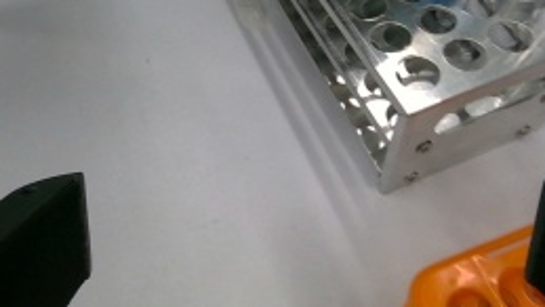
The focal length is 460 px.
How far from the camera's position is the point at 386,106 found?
21.1 centimetres

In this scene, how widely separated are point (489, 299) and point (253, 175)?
0.447 feet

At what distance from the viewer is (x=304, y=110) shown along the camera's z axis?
28.4 cm

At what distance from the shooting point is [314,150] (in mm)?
269

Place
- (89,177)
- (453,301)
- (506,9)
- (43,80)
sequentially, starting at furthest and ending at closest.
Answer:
(43,80) → (89,177) → (506,9) → (453,301)

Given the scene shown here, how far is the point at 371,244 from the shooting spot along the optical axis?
0.238 m

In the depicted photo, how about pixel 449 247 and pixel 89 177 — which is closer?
pixel 449 247

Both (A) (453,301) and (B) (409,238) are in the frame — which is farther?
(B) (409,238)

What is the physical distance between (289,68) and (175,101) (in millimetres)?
78

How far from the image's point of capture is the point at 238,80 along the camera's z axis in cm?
30.0

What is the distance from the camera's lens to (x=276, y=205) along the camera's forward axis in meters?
0.254

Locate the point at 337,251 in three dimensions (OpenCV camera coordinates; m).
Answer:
(0.034, 0.051, 0.238)

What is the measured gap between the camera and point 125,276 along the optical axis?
0.239m

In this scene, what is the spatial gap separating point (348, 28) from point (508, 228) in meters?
0.131

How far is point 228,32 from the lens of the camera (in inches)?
12.70

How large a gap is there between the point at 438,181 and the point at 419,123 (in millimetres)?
68

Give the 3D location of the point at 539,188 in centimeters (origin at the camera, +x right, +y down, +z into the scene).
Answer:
(14.2, 1.9, 24.6)
